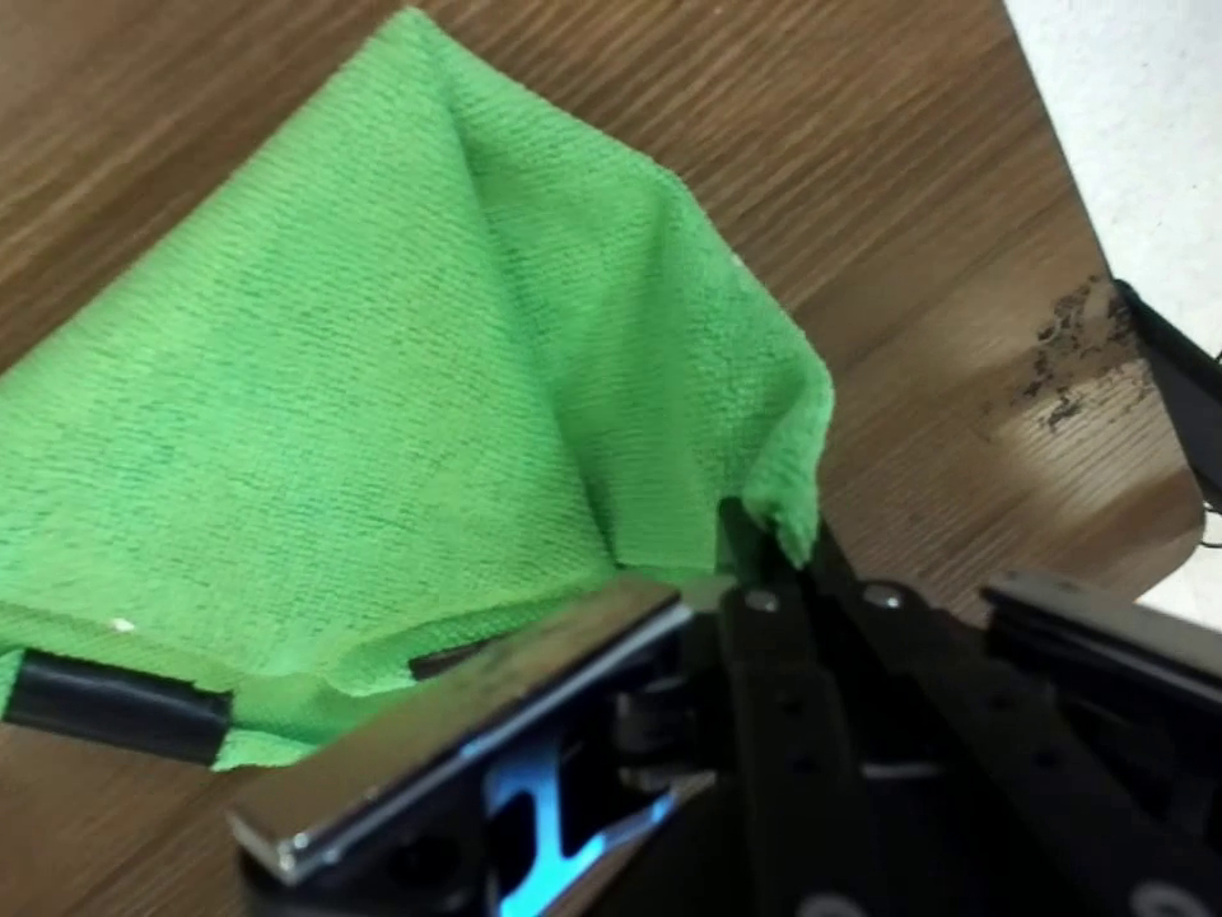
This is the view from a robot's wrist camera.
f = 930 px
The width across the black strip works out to 2.0 cm.
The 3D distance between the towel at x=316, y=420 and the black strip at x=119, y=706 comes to 8.8 cm.
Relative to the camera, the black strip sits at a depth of 22.7 cm.
